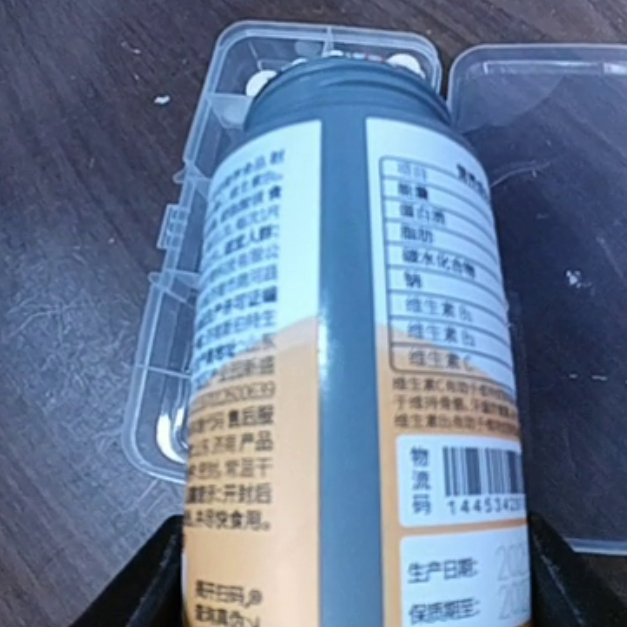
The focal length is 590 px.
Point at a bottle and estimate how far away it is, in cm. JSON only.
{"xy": [355, 520], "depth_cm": 6.0}
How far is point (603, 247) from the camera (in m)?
0.15
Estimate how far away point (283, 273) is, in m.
0.08
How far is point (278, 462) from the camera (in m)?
0.07
